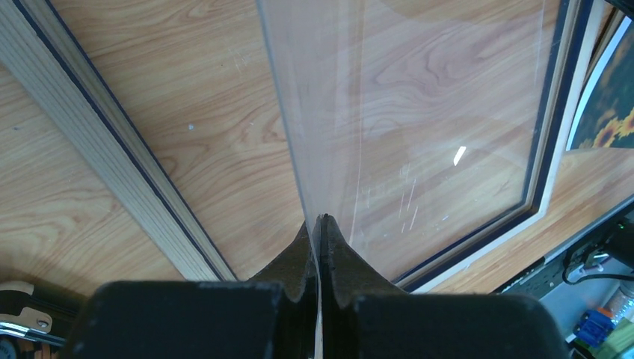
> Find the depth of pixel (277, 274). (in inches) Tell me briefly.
Pixel (277, 274) is at a depth of 3.1 inches.
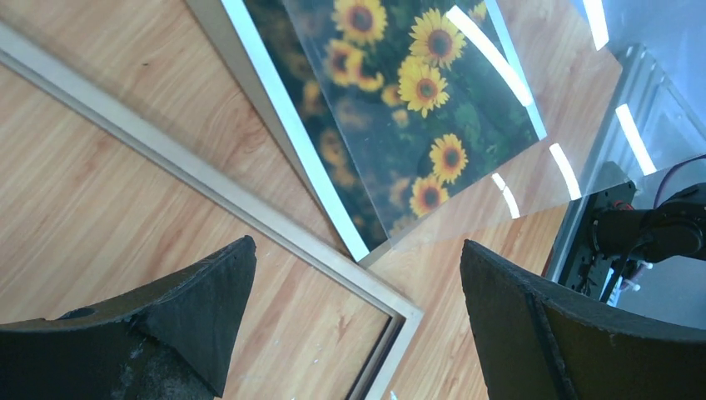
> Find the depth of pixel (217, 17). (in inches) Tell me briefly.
Pixel (217, 17) is at a depth of 11.4 inches.
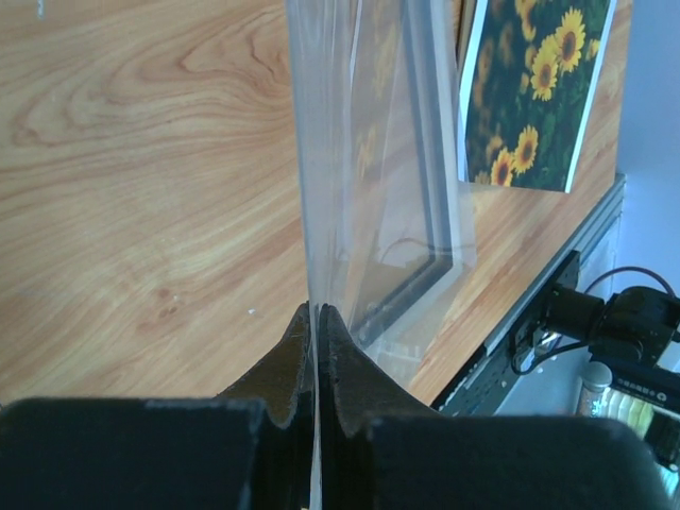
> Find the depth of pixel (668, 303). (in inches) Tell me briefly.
Pixel (668, 303) is at a depth of 21.6 inches.
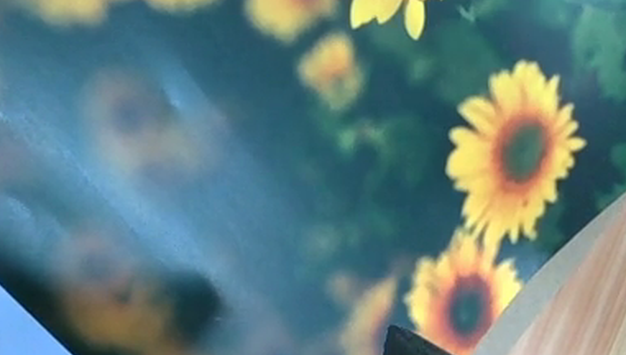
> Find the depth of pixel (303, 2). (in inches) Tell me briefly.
Pixel (303, 2) is at a depth of 7.2 inches.
